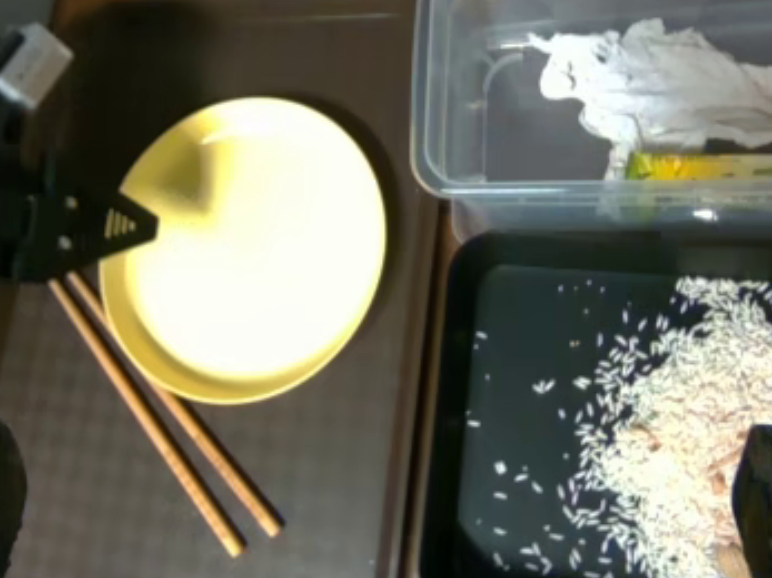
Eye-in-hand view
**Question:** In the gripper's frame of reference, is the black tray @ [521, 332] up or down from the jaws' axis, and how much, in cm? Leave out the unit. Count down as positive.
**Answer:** 14.4

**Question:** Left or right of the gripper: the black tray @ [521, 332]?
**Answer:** right

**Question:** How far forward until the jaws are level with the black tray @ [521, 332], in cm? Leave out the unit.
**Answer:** 25.8

